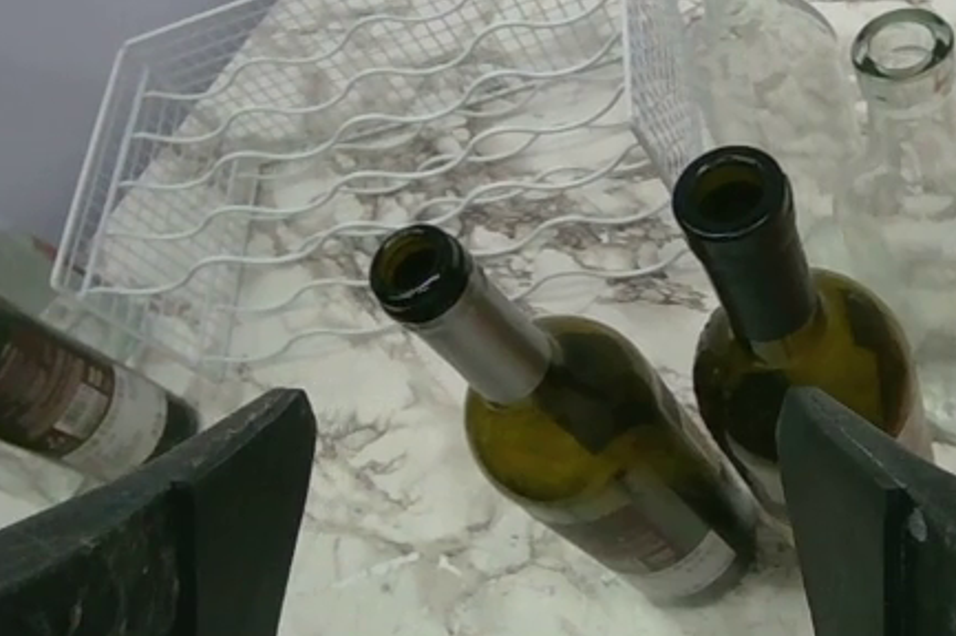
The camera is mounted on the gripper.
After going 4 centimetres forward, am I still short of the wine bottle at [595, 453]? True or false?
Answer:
true
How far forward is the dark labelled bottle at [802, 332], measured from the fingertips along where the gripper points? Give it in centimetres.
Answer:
8.8 centimetres
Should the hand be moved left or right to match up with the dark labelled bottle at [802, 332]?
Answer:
right
